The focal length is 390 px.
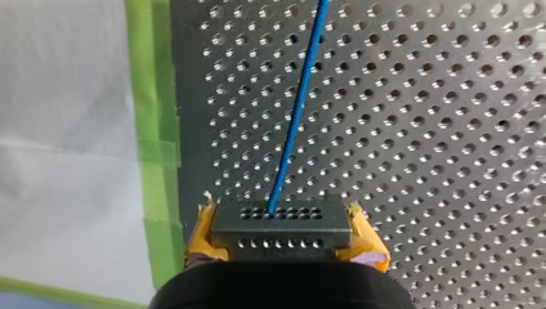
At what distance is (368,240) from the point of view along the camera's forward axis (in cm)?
11.8

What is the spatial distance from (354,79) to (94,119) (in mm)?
250

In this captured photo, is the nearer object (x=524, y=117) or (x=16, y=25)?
(x=524, y=117)

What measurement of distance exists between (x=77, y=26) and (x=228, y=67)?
0.142 metres

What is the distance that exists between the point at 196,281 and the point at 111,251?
0.417 metres

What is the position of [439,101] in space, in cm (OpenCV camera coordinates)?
(12.4, -4.8, 29.3)

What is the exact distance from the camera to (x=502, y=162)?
30.1cm

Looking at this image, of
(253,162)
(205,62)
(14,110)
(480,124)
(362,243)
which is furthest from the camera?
(14,110)

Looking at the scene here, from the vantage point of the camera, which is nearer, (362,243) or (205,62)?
(362,243)

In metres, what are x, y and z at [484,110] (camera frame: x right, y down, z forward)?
(0.155, -0.041, 0.288)

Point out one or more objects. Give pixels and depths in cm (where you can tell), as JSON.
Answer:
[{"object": "cable", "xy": [296, 116]}, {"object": "grey perforated connector", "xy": [281, 223], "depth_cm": 11.5}]

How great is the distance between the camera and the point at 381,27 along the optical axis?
28.1 centimetres

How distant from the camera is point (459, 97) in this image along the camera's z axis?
11.36 inches

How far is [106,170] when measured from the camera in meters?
0.402

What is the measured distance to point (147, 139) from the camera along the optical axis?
1.211ft

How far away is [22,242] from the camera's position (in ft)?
1.594

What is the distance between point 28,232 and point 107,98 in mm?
232

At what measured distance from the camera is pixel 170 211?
1.312 ft
